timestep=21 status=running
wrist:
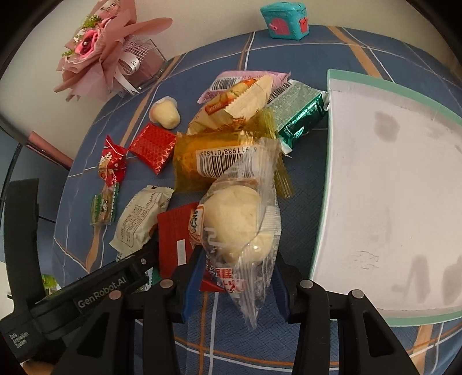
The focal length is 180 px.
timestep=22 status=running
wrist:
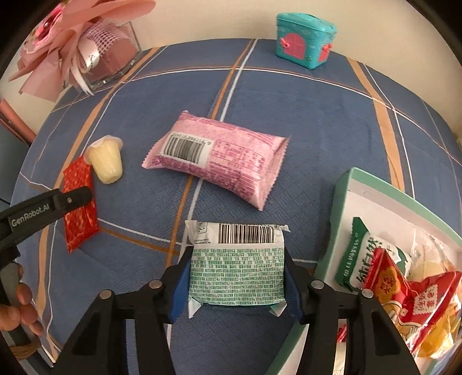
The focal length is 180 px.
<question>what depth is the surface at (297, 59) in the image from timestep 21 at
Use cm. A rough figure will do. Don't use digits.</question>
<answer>nineteen centimetres</answer>
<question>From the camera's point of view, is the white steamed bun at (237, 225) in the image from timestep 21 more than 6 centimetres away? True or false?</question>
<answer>true</answer>
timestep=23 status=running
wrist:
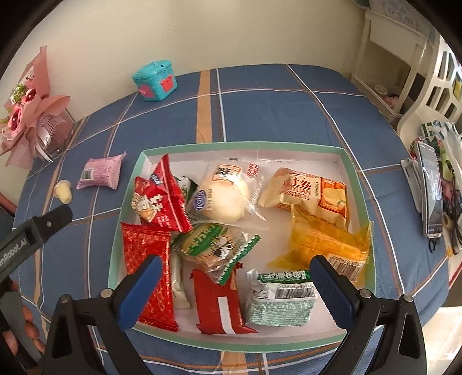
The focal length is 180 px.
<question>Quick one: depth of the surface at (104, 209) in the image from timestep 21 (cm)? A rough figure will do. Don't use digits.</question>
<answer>twenty centimetres</answer>
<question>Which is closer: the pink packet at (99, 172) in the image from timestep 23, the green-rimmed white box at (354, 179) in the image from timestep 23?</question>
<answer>the green-rimmed white box</answer>
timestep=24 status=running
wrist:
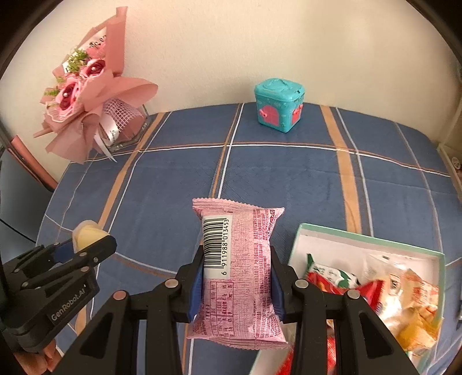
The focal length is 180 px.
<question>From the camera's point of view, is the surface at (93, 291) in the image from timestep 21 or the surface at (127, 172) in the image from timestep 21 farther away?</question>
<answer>the surface at (127, 172) in the image from timestep 21</answer>
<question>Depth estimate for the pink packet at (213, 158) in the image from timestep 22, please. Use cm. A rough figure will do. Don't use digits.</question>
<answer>twelve centimetres</answer>
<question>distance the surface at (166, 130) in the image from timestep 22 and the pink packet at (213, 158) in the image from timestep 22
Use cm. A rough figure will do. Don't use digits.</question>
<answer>nine centimetres</answer>
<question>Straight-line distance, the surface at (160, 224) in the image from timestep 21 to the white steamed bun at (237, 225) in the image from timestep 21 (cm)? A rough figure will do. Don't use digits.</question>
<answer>nine centimetres</answer>
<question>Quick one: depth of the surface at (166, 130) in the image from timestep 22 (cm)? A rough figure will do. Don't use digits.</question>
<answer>seventeen centimetres</answer>
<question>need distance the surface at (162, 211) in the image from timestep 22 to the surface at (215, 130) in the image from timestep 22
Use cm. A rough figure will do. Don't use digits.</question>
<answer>eight centimetres</answer>
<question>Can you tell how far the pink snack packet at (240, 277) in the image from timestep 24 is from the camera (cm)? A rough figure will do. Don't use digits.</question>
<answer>nine centimetres</answer>
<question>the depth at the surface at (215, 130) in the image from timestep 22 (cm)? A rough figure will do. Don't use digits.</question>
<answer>twelve centimetres</answer>
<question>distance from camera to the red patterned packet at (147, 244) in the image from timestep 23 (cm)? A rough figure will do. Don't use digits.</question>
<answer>fifteen centimetres</answer>
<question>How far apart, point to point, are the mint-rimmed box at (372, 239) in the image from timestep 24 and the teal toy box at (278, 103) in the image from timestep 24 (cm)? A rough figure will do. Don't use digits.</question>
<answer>twenty-five centimetres</answer>
